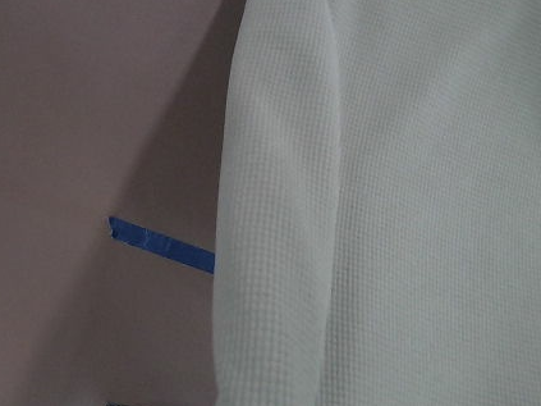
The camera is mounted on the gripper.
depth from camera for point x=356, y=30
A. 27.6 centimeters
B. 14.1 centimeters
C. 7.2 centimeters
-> A
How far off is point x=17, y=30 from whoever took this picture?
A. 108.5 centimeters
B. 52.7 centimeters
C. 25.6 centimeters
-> C
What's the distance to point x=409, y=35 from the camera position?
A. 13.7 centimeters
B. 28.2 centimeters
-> B
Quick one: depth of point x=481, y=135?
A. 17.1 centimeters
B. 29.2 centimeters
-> B
